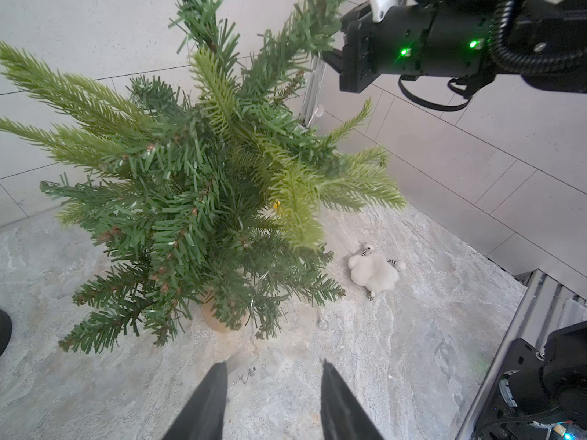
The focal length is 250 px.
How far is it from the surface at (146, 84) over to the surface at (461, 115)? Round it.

65cm

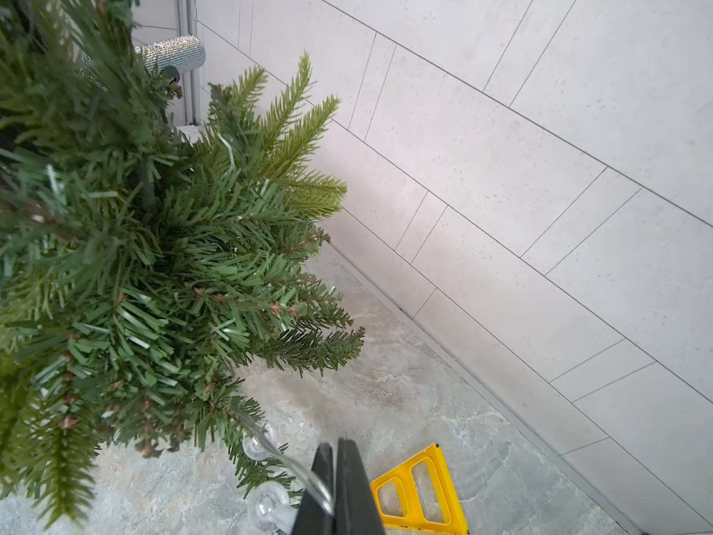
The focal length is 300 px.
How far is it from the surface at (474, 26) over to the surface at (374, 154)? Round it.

19cm

